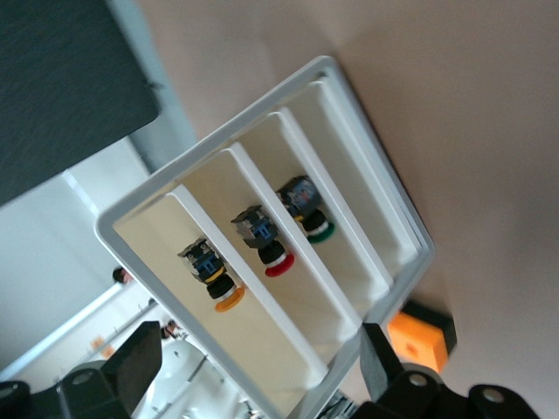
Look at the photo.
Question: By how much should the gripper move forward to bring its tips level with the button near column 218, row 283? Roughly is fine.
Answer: 7 inches forward.

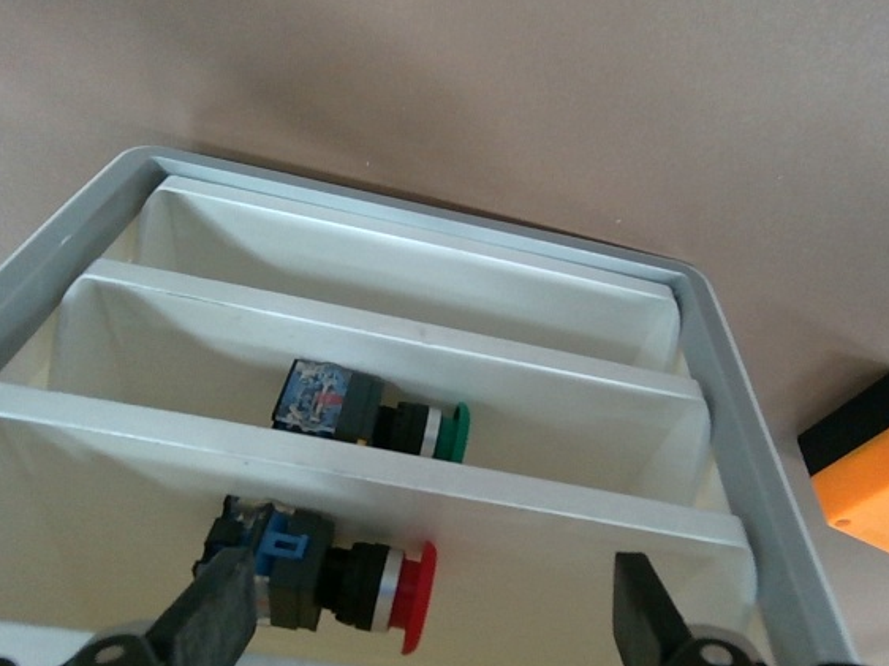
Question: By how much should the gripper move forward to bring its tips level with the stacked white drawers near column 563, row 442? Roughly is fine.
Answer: 4 inches forward.

